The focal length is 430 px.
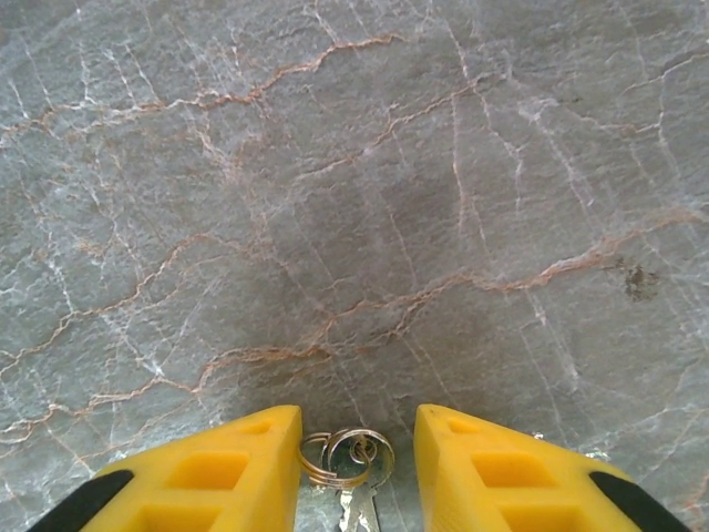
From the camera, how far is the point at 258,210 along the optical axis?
0.09m

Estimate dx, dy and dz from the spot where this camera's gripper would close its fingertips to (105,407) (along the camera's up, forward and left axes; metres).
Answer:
(0.003, 0.002, 0.057)

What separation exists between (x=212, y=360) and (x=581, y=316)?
0.08m

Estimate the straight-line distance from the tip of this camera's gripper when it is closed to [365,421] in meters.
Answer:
0.001

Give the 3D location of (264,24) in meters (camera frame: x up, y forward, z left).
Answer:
(0.047, 0.085, 0.019)

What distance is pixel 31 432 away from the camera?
0.10 metres

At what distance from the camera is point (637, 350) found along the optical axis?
0.294 ft

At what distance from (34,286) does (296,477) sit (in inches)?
2.73

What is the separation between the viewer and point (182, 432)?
0.10m

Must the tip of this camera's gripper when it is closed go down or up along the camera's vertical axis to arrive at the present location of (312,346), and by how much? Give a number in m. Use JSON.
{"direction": "up", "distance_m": 0.017}

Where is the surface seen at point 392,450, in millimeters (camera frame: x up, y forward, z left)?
(-41, 94, -7)

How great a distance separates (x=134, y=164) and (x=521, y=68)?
8.1 centimetres

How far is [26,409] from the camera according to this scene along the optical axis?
0.10 meters

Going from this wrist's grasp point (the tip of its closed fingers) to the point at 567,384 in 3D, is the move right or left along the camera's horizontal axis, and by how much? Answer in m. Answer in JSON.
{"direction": "right", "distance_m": 0.044}

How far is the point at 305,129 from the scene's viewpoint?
0.286 feet

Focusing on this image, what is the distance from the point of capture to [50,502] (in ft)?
0.32

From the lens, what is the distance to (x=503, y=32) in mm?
84

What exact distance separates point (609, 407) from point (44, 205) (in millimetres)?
127

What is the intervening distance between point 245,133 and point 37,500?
3.79 inches

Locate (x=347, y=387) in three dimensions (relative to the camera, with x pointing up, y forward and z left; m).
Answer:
(-0.027, 0.093, 0.003)

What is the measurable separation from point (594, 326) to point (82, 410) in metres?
0.11

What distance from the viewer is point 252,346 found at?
9.3cm
